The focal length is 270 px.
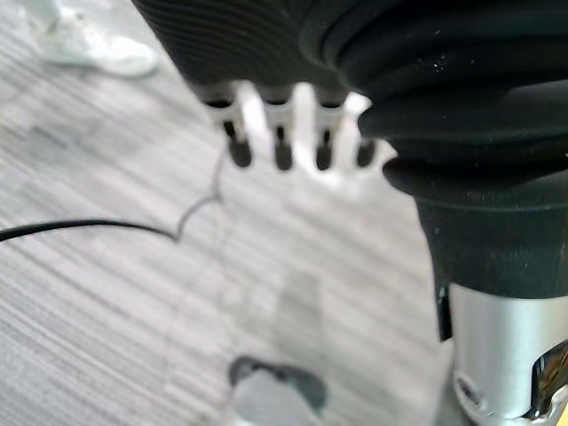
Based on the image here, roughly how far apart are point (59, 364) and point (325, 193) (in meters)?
0.586

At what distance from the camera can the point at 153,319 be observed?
476mm

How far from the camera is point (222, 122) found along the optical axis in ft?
0.424

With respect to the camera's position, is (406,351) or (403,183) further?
(406,351)

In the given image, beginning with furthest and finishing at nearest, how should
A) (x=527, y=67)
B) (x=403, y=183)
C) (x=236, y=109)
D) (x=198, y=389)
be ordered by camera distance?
(x=198, y=389)
(x=236, y=109)
(x=403, y=183)
(x=527, y=67)

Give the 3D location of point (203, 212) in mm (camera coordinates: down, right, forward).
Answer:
(-17, -186, 565)

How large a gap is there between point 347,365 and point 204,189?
46.2 cm

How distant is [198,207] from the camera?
1.858 ft

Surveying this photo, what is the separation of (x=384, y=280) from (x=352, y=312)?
109 millimetres

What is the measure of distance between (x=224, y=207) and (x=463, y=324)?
0.541 metres

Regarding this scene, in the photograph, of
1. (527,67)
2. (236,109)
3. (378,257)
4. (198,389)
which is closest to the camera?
(527,67)

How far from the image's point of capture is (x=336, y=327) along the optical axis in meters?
0.542

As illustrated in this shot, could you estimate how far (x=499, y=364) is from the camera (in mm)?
75

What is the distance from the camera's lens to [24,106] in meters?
0.558

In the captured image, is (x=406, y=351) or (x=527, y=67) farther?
(x=406, y=351)

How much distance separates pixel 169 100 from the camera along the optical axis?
0.643 meters

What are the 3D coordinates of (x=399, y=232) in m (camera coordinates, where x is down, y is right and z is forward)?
(0.030, 0.263, 0.657)

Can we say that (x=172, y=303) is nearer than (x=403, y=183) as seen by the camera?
No

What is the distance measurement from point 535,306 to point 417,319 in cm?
59.5

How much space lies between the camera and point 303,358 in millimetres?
508

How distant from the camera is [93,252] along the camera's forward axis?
0.493 metres

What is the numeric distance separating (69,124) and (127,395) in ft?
1.779

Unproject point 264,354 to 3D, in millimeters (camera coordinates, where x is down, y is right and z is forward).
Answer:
(247, -52, 496)
